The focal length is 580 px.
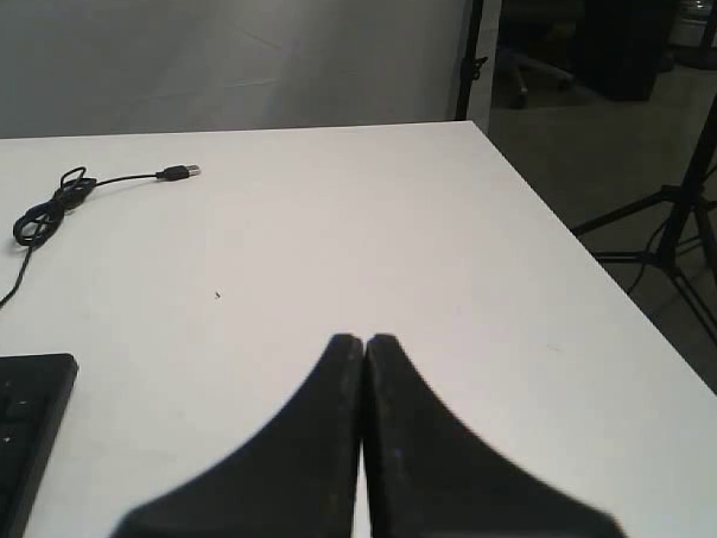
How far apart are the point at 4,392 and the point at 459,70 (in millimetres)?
1024

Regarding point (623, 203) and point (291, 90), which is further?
point (623, 203)

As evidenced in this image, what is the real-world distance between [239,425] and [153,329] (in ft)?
0.331

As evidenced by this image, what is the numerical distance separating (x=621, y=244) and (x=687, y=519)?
1744 millimetres

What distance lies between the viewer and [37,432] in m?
0.289

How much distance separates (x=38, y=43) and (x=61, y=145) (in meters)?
0.494

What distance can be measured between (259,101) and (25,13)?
1.298 feet

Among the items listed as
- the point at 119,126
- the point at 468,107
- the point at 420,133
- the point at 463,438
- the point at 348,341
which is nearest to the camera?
the point at 463,438

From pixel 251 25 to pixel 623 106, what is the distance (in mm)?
2665

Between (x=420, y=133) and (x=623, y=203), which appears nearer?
(x=420, y=133)

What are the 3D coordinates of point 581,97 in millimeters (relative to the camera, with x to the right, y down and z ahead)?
(1213, -933, 3178)

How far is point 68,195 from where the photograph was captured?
495mm

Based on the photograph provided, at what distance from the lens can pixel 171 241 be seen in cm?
46.6

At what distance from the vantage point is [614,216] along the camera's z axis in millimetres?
1377

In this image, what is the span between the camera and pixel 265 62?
3.441 feet

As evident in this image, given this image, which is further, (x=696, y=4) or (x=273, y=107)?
(x=696, y=4)

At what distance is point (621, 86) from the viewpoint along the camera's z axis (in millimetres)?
3200

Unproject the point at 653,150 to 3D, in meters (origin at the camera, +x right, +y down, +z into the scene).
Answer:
(1.322, -0.533, 2.629)

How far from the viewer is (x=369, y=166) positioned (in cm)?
59.6

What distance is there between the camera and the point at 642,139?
273.1 cm

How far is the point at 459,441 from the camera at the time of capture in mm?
76

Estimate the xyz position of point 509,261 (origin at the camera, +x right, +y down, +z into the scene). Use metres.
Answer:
(0.120, -0.006, 0.464)

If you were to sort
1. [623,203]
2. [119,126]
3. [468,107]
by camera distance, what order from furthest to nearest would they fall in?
1. [623,203]
2. [468,107]
3. [119,126]
